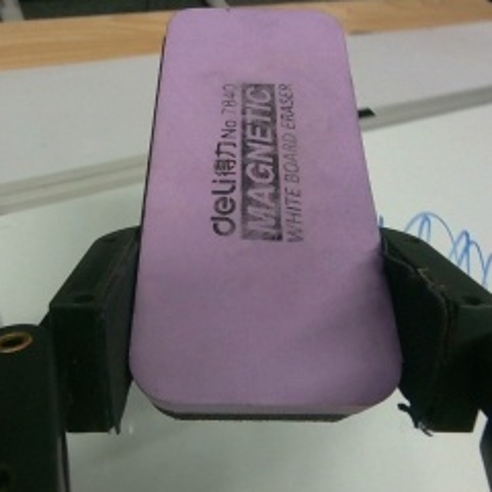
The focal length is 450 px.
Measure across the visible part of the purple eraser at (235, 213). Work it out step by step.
True span ~ 4.7 cm
Endpoints: (144, 213), (374, 213)
Apparent span = 374 - 144 = 230 px
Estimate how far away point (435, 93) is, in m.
0.34
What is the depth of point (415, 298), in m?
0.08
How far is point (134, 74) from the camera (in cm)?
29.7
